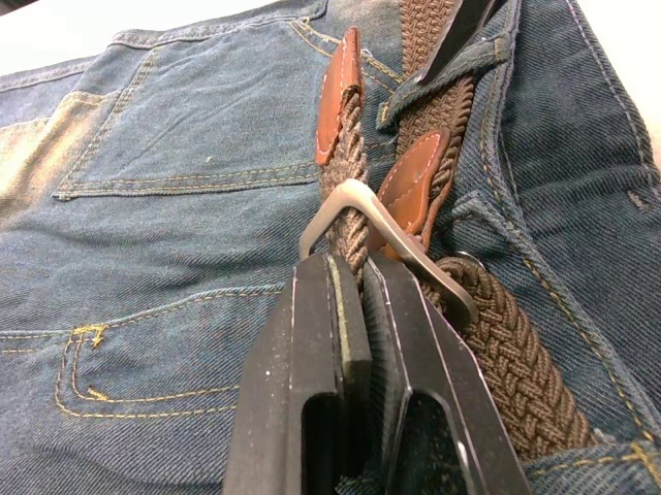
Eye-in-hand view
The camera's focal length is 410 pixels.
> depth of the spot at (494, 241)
About 11.3 centimeters
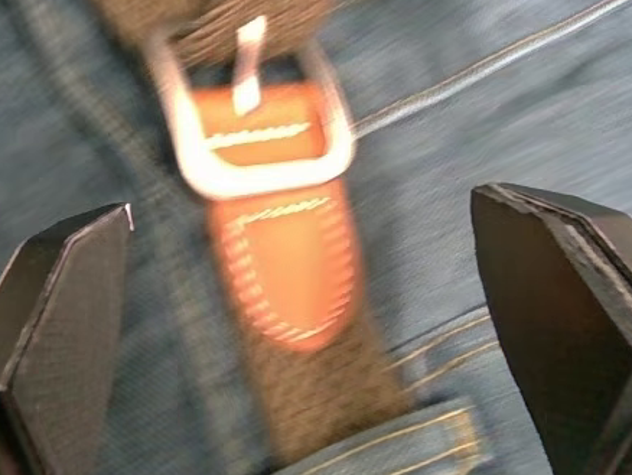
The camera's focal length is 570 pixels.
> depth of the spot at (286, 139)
About 14.1 centimeters
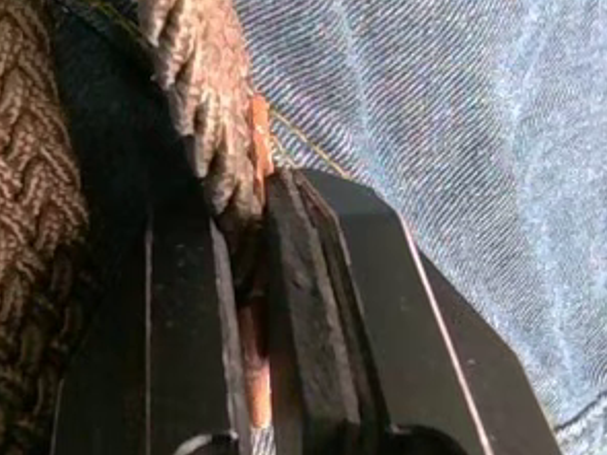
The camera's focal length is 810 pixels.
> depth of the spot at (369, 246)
About 7.6 centimeters
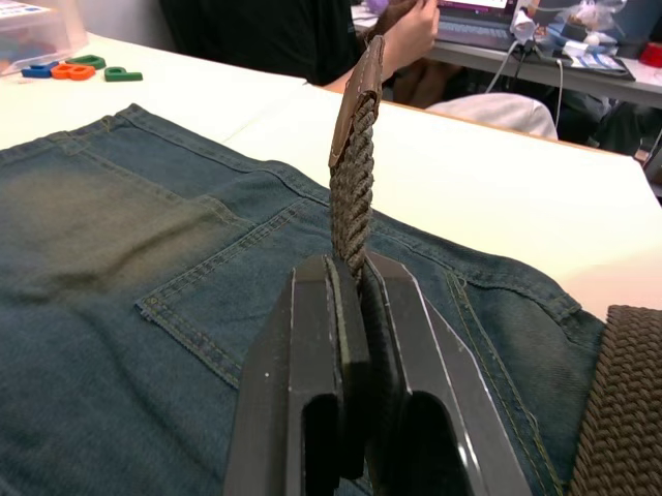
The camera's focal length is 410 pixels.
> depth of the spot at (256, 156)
About 39.8 centimeters
